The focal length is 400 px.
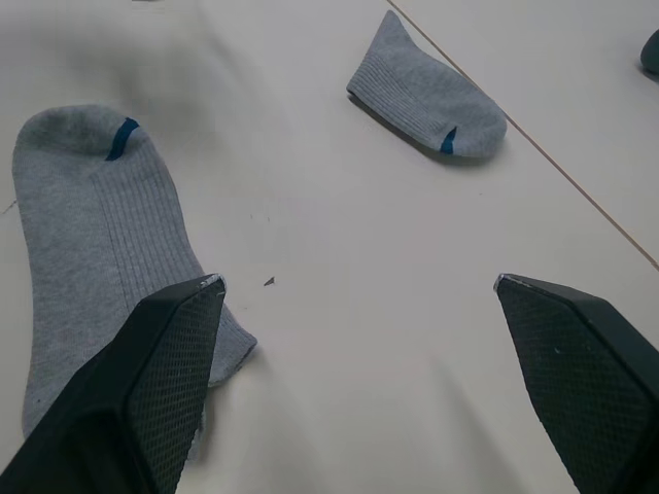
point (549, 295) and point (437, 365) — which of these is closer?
point (549, 295)

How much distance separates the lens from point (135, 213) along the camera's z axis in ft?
0.71

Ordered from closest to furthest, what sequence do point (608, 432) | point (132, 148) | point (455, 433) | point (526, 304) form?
point (608, 432), point (526, 304), point (455, 433), point (132, 148)

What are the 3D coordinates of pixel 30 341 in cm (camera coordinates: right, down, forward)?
(-13.1, 4.0, 17.7)

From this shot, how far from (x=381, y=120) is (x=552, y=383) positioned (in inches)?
9.62

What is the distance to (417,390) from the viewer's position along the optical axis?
0.609ft

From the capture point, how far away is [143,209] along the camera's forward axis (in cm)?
21.8

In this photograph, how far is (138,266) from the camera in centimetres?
19.5

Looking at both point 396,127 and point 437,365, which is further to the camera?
point 396,127

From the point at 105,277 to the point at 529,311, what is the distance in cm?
18.1

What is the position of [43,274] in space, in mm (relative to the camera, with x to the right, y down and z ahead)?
(-135, 12, 191)

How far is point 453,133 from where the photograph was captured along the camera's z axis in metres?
0.27

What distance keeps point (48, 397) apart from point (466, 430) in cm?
17.3

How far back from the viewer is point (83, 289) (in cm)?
18.7

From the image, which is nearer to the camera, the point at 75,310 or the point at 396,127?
the point at 75,310

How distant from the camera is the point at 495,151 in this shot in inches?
10.96

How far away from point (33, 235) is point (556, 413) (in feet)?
0.76

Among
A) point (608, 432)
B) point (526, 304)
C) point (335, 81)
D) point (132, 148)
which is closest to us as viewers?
point (608, 432)

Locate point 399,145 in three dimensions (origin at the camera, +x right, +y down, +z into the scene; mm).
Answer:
(49, -71, 277)

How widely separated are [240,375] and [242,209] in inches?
3.81

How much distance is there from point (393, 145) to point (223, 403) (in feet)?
0.64

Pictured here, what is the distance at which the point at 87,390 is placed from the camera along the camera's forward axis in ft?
0.19

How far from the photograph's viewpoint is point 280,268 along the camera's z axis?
215mm
